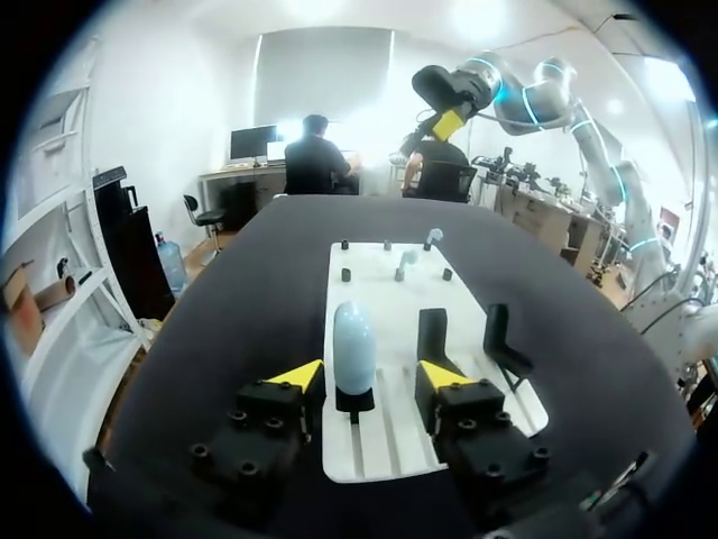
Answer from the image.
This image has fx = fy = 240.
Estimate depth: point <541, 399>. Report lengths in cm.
13.1 cm.
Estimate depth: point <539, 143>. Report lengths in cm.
215.6 cm.
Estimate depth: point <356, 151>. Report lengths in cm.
213.2 cm.
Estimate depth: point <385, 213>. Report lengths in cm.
51.4 cm.
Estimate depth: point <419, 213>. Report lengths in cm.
53.6 cm.
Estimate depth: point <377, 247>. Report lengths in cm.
34.4 cm.
